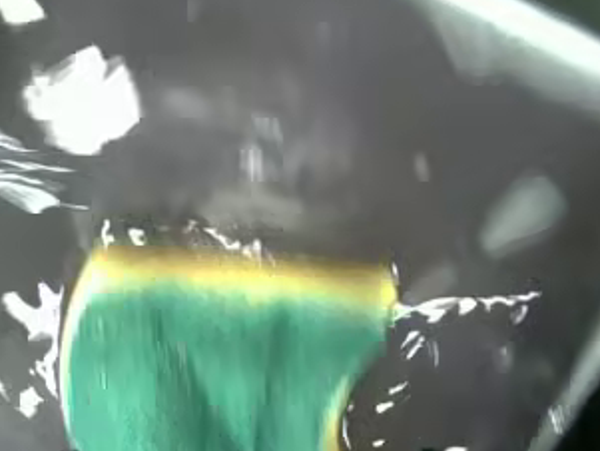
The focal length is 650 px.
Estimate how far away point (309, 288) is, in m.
0.144
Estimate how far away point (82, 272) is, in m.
0.145
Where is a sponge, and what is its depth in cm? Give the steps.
Pixel: (222, 416)
Edge pixels: (64, 416), (339, 431)
Size in pixels = sqrt((339 - 64)**2 + (431 - 416)**2) = 275 px
Physical size ~ 5.9 cm
Depth = focal length * physical size / size in pixels = 650 * 5.9 / 275 = 13.9 cm
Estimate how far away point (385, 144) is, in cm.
14.0
